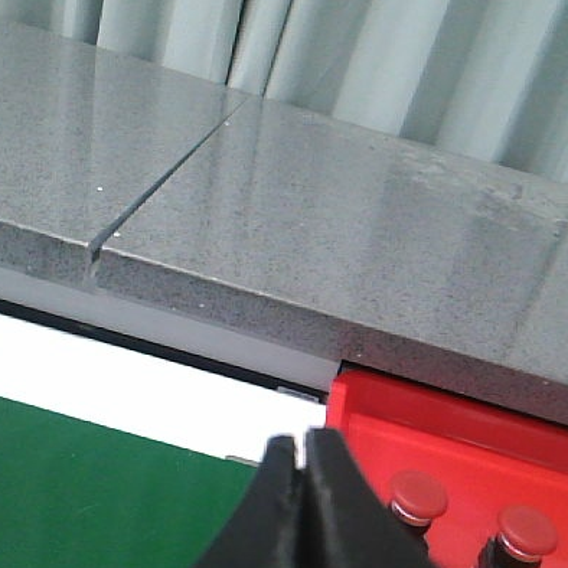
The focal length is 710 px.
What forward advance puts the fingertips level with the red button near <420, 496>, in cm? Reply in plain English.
For the fingertips to be even with the red button near <420, 496>, the arm must advance 28.0 cm.
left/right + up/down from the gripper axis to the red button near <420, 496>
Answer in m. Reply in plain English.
In the gripper's frame, pointing the fingers straight at the red button near <420, 496> calls for a shift of 0.072 m to the right and 0.207 m down.
